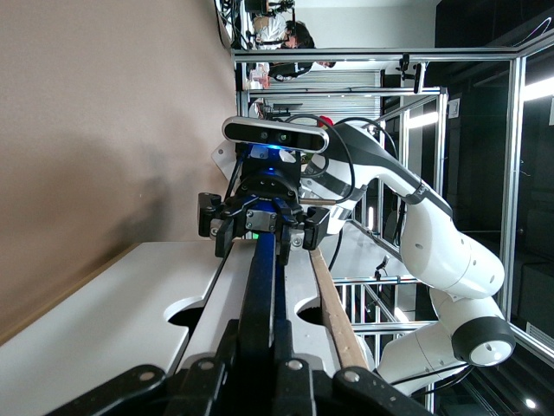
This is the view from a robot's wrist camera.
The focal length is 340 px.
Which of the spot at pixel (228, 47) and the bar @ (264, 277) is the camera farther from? Of the spot at pixel (228, 47) and the bar @ (264, 277), the one with the larger depth is the spot at pixel (228, 47).
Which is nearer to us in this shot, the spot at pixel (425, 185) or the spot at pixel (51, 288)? Of the two, the spot at pixel (425, 185) and the spot at pixel (51, 288), the one nearest the camera is the spot at pixel (51, 288).
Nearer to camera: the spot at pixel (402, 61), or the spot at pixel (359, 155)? Checking the spot at pixel (402, 61) against the spot at pixel (359, 155), the one with less depth is the spot at pixel (359, 155).
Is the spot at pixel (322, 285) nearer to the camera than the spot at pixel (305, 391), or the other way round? Measured from the camera, the closer of the spot at pixel (305, 391) and the spot at pixel (322, 285) is the spot at pixel (305, 391).
